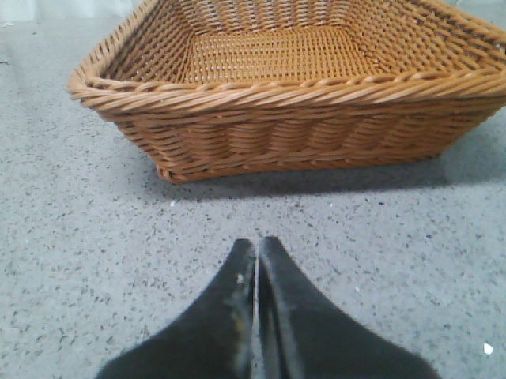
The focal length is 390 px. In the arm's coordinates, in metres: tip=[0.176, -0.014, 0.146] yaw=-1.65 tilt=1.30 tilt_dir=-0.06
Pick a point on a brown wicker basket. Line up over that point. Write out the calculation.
Brown wicker basket: pixel (292, 118)
Where the gripper would land: (251, 362)
Gap right in the picture ~ 0.019 m
Gap up in the picture ~ 0.096 m
Picture right, in the arm's axes = (cos(yaw), sin(yaw)) = (cos(-1.65), sin(-1.65)) = (-0.079, -0.997)
Picture up, in the arm's axes = (-sin(yaw), cos(yaw)) = (0.997, -0.079)
Move = gap right * picture right + gap up * picture up = 0.019 * (-0.079, -0.997) + 0.096 * (0.997, -0.079) = (0.094, -0.027) m
New position = tip + move = (0.176, -0.014) + (0.094, -0.027) = (0.270, -0.041) m
Distance to move = sqrt(0.094**2 + (-0.027)**2) = 0.098 m
Lined up to begin with (within 0.02 m)? 0.098 >= 0.02, so no
